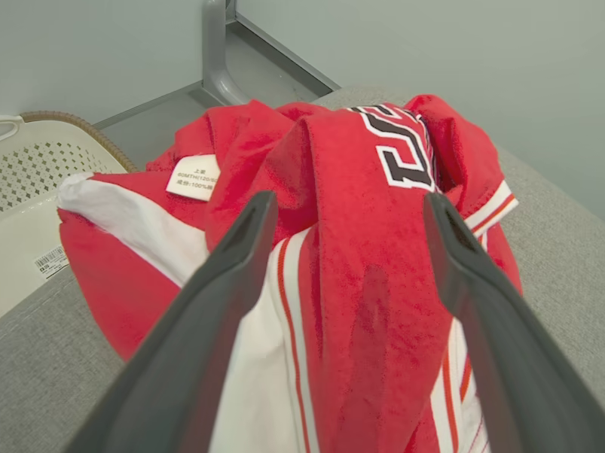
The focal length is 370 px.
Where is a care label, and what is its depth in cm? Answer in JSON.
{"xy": [196, 171], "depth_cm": 19.2}
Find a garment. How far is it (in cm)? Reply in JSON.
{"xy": [349, 382], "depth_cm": 12.2}
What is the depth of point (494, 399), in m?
0.060
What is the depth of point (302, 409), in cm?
13.1
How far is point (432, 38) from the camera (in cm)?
63.2
